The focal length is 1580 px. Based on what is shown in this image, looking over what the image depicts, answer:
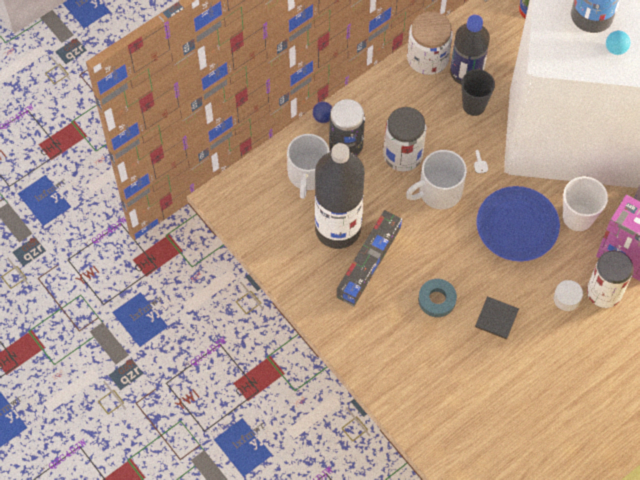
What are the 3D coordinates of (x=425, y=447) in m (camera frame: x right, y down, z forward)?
(0.188, 0.370, 2.820)

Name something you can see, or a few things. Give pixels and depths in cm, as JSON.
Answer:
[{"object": "mug", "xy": [305, 160], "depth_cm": 305.5}, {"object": "jar", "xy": [429, 43], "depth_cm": 303.9}]

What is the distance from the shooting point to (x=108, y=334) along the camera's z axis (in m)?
3.62

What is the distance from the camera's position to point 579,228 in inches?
117.41

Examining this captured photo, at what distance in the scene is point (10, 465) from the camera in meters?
3.49

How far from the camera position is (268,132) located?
376.0 cm

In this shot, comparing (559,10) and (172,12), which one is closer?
(559,10)

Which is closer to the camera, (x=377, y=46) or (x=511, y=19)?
(x=511, y=19)

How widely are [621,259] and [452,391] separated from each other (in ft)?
1.27

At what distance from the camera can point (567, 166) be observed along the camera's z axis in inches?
117.74

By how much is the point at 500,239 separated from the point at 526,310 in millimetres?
149

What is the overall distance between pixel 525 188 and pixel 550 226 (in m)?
0.09

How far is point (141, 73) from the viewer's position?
10.323ft

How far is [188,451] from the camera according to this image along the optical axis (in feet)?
11.51

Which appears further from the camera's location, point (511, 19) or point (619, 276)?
point (511, 19)

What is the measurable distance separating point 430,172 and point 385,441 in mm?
755

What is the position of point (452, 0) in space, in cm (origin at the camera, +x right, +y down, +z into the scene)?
(32.6, -58.9, 388.9)

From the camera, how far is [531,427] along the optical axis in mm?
2836
